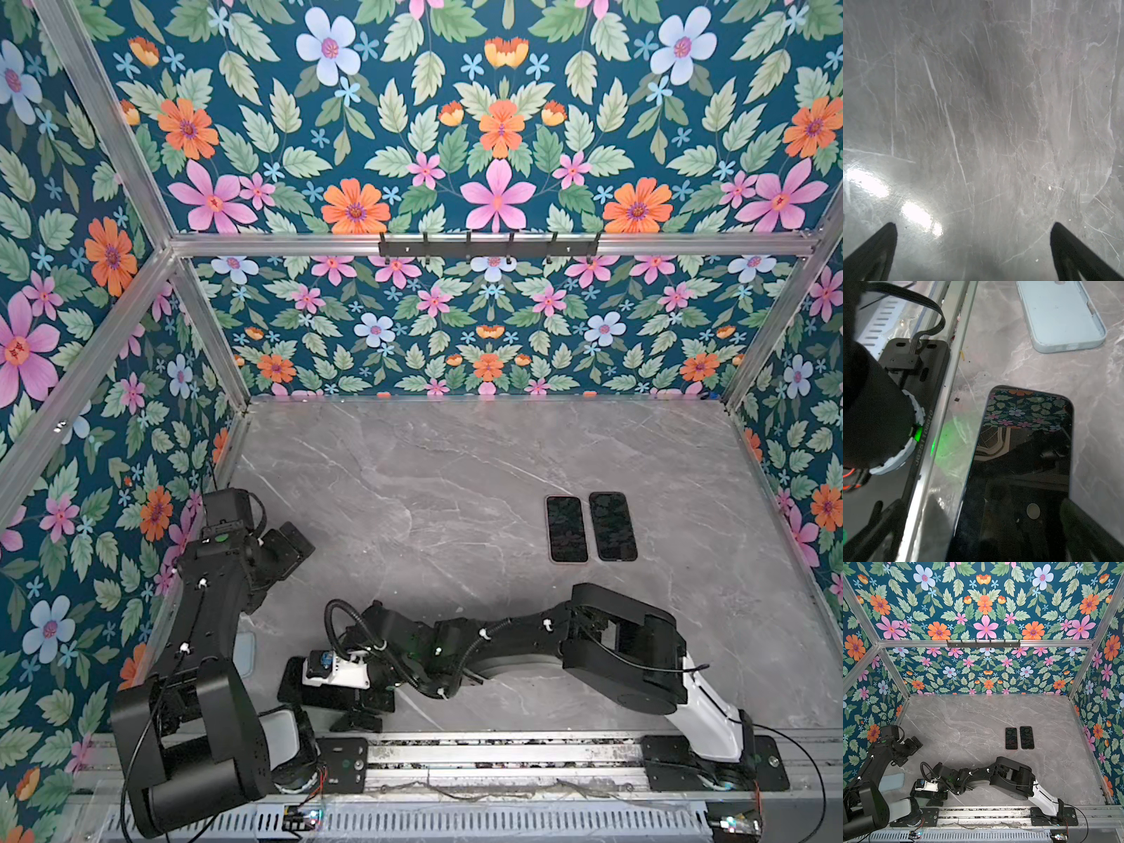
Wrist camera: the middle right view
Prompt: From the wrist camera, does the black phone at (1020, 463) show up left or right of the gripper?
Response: right

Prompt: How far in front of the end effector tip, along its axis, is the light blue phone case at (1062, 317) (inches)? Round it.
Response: 6in

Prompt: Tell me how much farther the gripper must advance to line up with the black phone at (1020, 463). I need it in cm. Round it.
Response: 3cm

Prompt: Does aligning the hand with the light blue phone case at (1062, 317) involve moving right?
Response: yes

